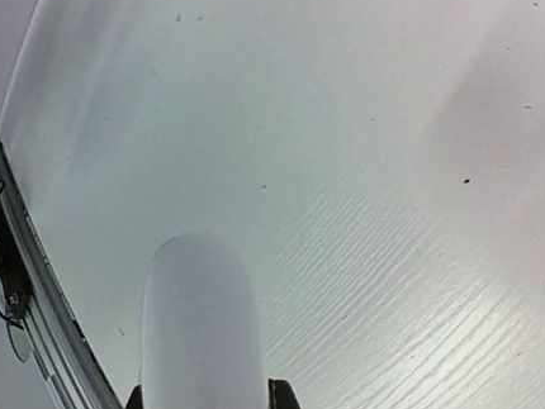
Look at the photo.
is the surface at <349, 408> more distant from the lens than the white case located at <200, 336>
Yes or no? Yes
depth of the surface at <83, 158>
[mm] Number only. 408
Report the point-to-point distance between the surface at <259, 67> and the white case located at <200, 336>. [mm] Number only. 227
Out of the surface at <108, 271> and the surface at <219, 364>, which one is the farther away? surface at <108, 271>
